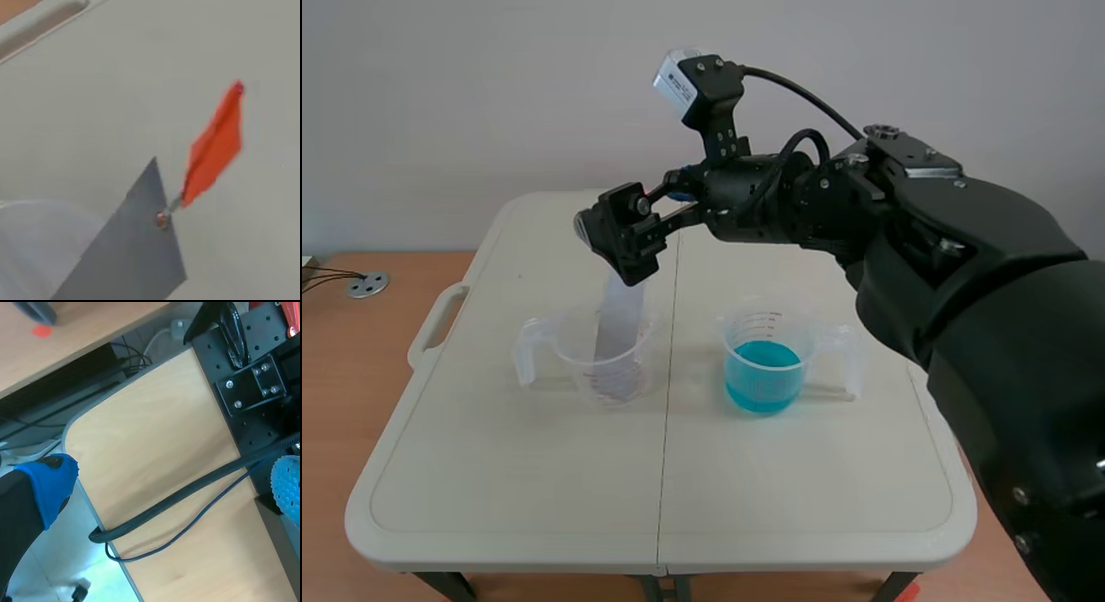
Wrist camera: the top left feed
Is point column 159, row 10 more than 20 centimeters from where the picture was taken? yep
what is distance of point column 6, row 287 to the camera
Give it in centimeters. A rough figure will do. 28 centimeters
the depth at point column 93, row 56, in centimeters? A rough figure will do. 38 centimeters
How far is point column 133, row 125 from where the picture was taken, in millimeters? 349 millimeters
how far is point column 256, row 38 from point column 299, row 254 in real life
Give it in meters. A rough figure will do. 0.15 meters
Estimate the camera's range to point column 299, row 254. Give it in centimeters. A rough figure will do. 29 centimeters
